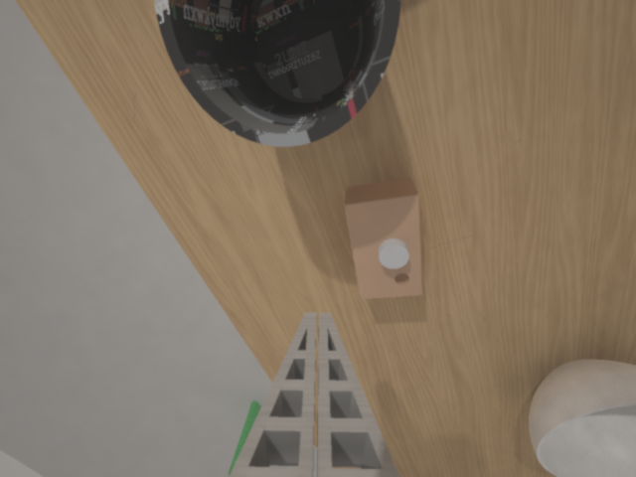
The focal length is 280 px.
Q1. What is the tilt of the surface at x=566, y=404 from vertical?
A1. About 9°

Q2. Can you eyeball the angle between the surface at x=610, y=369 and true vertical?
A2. About 32°

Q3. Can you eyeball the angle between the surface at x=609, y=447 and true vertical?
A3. About 26°

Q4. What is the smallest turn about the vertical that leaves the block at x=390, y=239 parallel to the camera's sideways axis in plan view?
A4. About 78°

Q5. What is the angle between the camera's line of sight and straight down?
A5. About 31°

